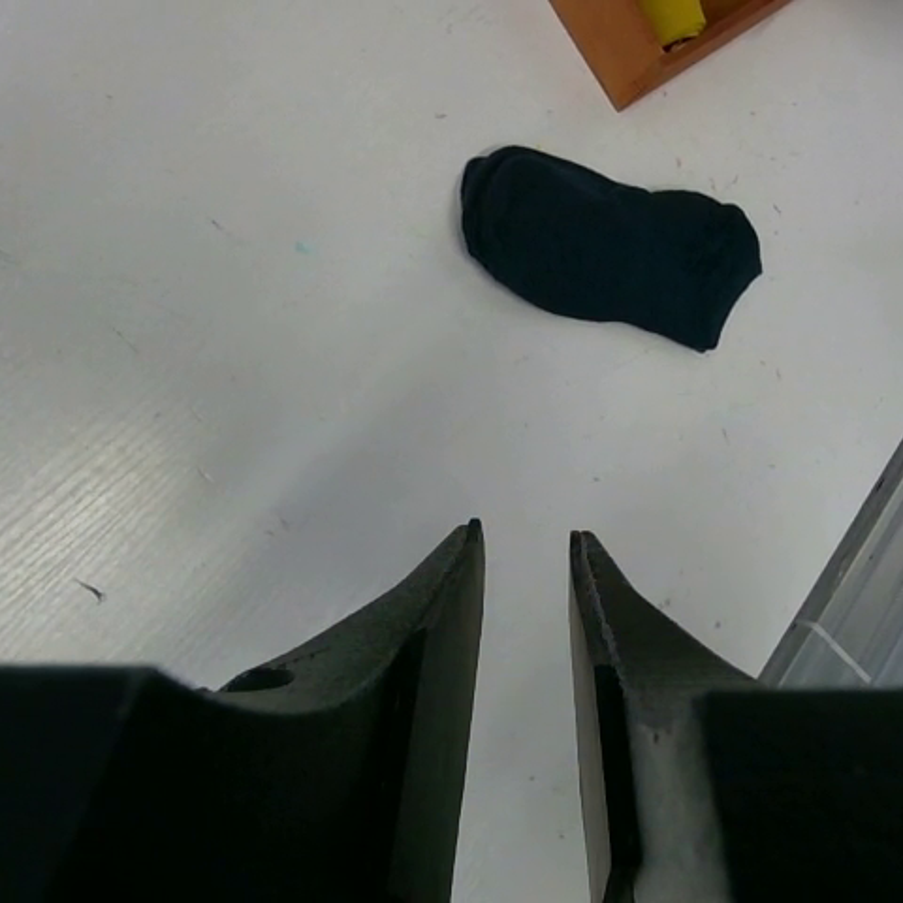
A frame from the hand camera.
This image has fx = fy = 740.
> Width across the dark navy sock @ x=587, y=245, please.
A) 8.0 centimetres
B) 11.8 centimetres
A
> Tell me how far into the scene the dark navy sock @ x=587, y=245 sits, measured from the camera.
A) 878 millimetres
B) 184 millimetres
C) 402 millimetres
C
